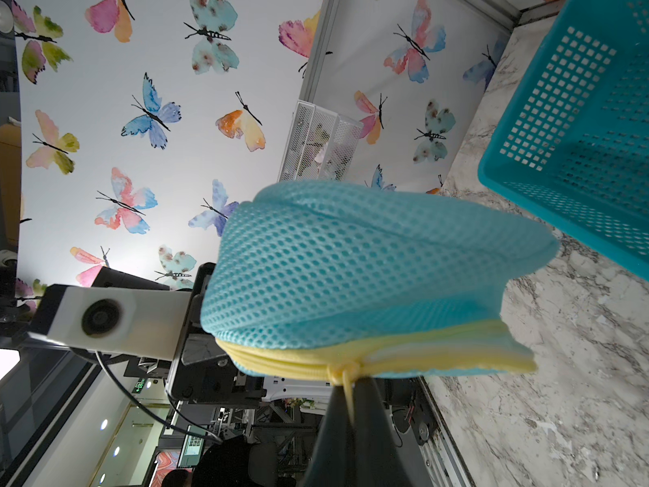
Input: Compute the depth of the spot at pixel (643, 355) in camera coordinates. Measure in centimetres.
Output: 27.0 cm
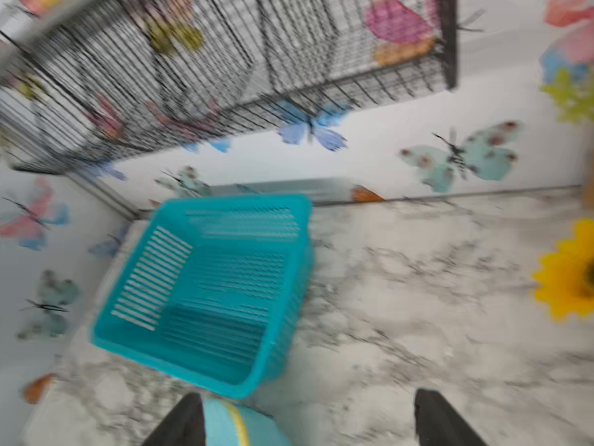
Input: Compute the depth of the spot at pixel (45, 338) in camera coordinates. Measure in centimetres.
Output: 74.5 cm
